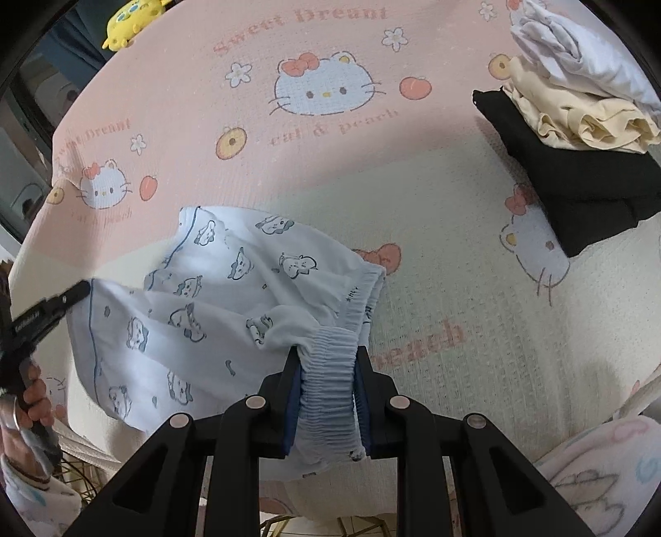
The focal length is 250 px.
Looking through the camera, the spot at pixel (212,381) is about 0.132 m away.
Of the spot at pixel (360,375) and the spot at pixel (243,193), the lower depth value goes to the spot at pixel (360,375).
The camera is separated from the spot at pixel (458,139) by 0.261 m.
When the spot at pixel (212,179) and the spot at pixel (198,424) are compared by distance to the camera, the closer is the spot at pixel (198,424).
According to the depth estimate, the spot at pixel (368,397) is 0.081 m from the camera.
